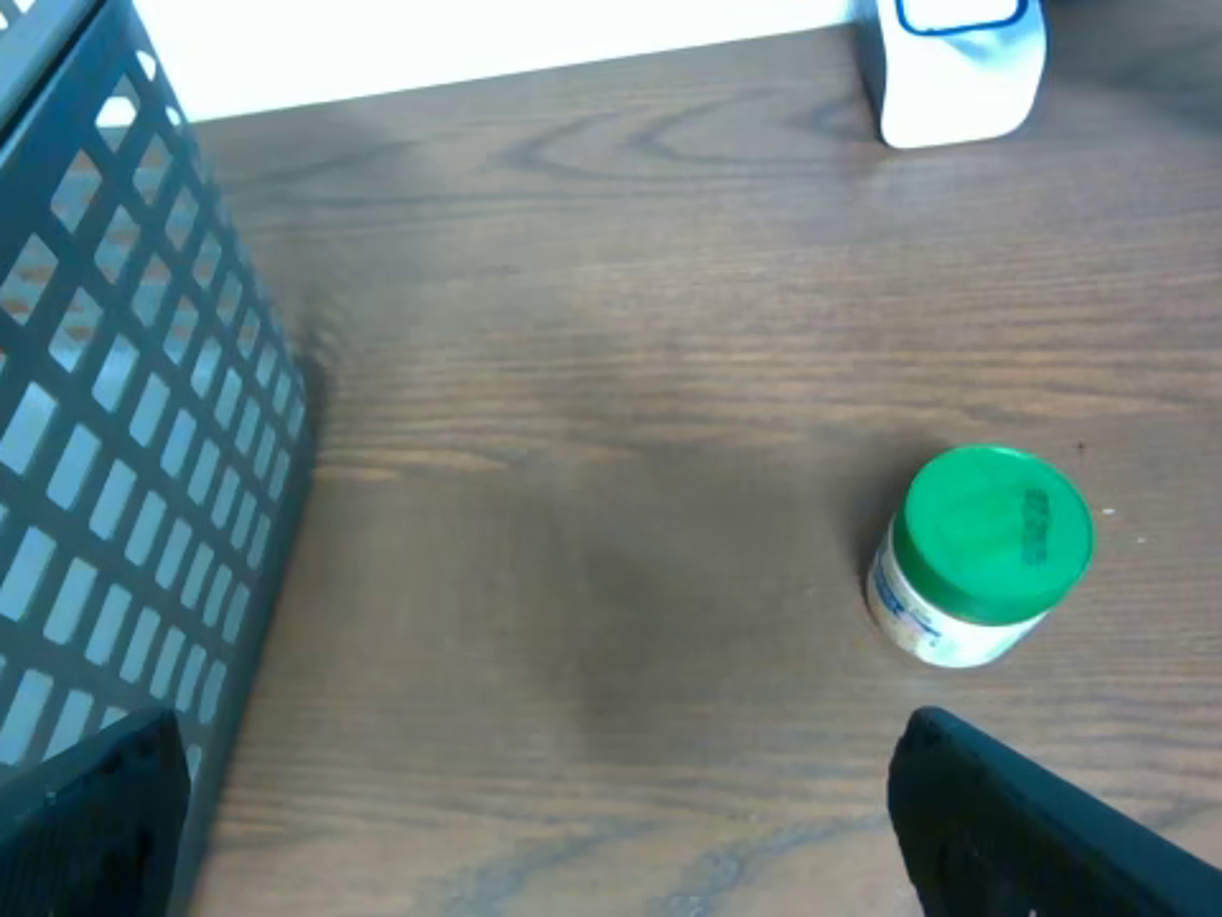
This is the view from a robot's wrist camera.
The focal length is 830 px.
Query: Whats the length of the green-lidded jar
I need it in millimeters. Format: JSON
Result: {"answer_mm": 98}
